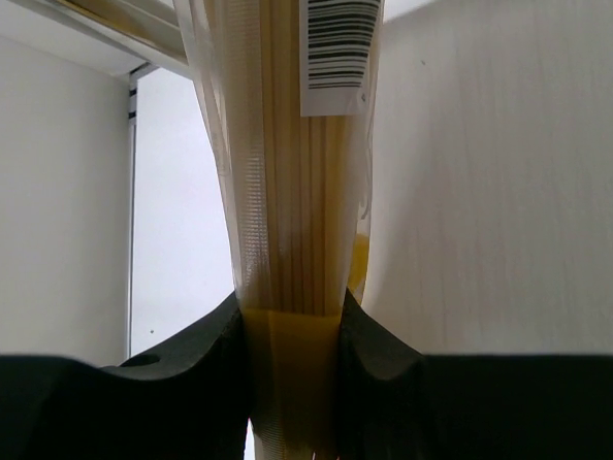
**Depth to the yellow spaghetti bag @ 291,189, please.
A) 42.8 cm
B) 93.0 cm
C) 9.1 cm
D) 19.7 cm**
C

**checking depth order, the spot at pixel 412,250 or the spot at pixel 279,97 nearer the camera?
A) the spot at pixel 412,250
B) the spot at pixel 279,97**
B

**Measure how far the yellow spaghetti bag @ 291,189 and the spot at pixel 13,313 are from each other.
A) 25.2 cm
B) 82.0 cm
C) 45.4 cm
D) 13.9 cm**
C

**Given the spot at pixel 594,199 and the spot at pixel 162,365, return the one closer to the camera.
A) the spot at pixel 162,365
B) the spot at pixel 594,199**
A

**So how far away from us is the spot at pixel 575,200 in this picture?
A) 15.8 cm
B) 24.8 cm**
A

**the spot at pixel 199,340 vs the spot at pixel 13,313, which is further away
A) the spot at pixel 199,340
B) the spot at pixel 13,313**
B

**What's the spatial distance between the spot at pixel 199,340 and the spot at pixel 575,200?
A) 8.6 cm
B) 15.2 cm
C) 4.9 cm**
B

**Say how far the spot at pixel 279,97 is from the spot at pixel 594,199.
A) 9.2 cm
B) 13.6 cm
C) 20.1 cm
D) 6.2 cm**
B

